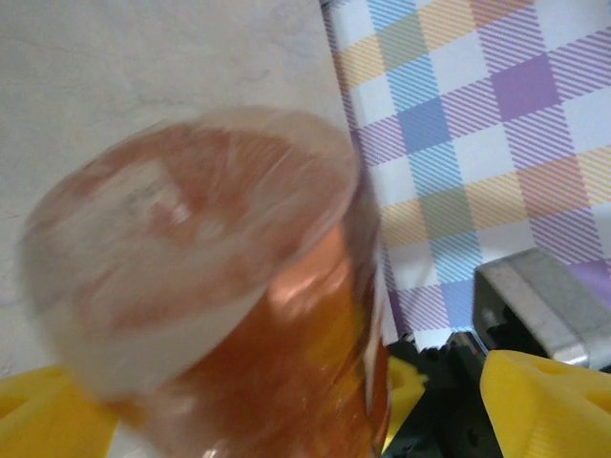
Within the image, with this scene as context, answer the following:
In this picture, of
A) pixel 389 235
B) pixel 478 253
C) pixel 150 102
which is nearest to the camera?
pixel 150 102

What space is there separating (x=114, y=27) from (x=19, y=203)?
187mm

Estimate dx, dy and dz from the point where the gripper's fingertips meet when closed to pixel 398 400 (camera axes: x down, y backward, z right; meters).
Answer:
(0.036, -0.064, 0.041)

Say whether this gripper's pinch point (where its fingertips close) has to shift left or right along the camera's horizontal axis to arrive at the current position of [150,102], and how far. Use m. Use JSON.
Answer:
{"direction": "left", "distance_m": 0.139}

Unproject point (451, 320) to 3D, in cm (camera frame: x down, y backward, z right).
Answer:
(17.5, -72.6, 29.4)

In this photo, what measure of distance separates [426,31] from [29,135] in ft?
2.312

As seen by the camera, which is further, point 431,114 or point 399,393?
point 431,114

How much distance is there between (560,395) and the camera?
0.218ft

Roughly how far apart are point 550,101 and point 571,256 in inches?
10.24

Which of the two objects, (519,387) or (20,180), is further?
(20,180)

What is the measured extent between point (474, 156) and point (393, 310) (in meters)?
0.344

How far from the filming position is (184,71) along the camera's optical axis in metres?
0.389

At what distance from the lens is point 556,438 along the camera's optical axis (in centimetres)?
6.8

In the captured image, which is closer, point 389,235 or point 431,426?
point 431,426

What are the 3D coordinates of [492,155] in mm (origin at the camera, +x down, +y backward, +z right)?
(-135, -670, 345)

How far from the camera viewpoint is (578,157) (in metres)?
0.603

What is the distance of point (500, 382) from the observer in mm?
85

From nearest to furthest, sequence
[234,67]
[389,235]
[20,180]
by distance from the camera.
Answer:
[20,180] < [234,67] < [389,235]

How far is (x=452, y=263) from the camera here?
0.717 metres

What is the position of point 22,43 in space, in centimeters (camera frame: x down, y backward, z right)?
(-13.2, -26.2, -19.6)

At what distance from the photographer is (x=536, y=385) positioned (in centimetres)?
7.3

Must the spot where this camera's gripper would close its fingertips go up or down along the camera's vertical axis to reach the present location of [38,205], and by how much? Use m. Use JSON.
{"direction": "up", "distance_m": 0.052}

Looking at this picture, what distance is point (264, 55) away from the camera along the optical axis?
0.529 m

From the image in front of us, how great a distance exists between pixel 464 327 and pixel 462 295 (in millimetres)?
60

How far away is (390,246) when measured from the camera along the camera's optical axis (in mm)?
780

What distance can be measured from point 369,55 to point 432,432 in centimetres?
75.9

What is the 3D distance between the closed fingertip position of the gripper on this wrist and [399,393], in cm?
8.3
